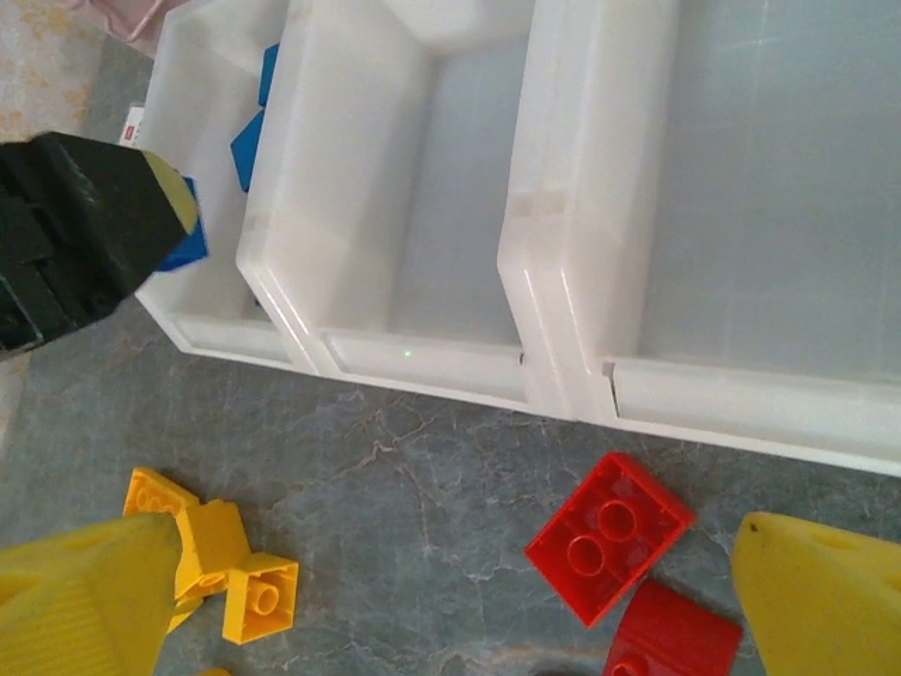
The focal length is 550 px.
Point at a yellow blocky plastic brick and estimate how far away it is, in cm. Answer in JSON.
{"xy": [261, 599], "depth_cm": 26.8}
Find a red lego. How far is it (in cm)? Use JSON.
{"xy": [617, 524], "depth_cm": 17.9}
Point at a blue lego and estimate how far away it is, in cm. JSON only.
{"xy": [192, 249], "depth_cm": 24.2}
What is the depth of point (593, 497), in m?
0.18
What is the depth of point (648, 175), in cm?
19.5
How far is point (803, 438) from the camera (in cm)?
14.2
